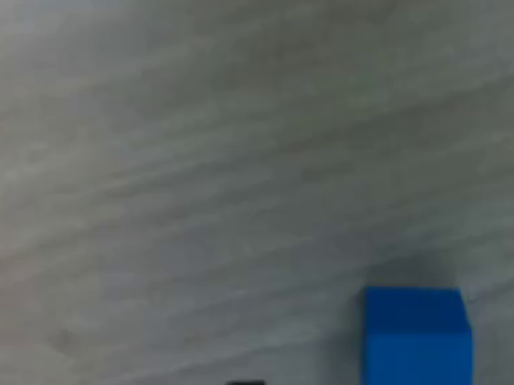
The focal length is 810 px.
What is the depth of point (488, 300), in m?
0.215
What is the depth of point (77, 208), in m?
0.214
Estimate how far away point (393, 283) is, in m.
0.215
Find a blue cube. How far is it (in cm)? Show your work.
Pixel: (417, 341)
Opposite edges: (364, 358), (473, 361)
Apparent size = sqrt((473 - 364)**2 + (361 - 358)**2) = 109 px
Real size ~ 2.5 cm
Depth = focal length * real size / apparent size = 810 * 2.5 / 109 = 18.6 cm
